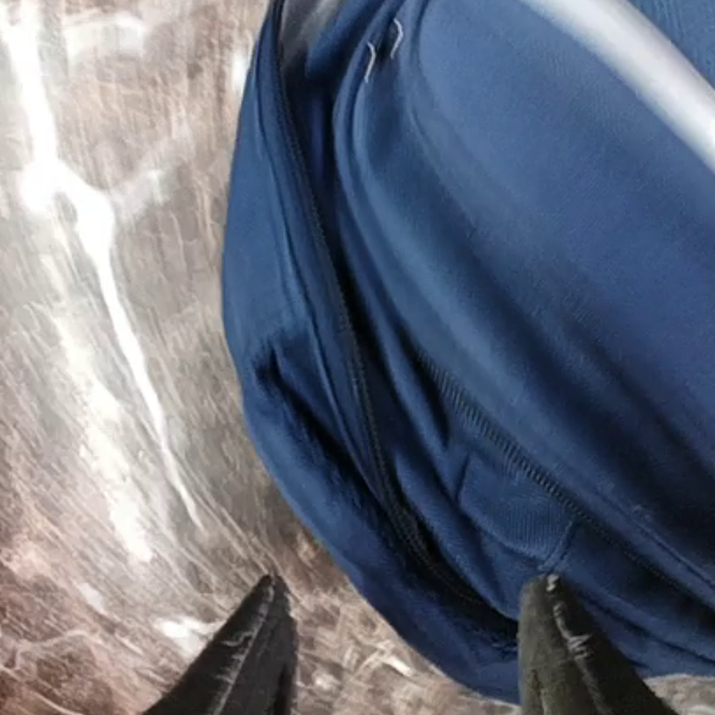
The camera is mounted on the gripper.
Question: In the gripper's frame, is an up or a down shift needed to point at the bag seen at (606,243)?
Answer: Up.

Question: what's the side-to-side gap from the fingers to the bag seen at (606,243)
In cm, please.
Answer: Right 4 cm.

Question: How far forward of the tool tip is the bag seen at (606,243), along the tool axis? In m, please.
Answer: Around 0.06 m.

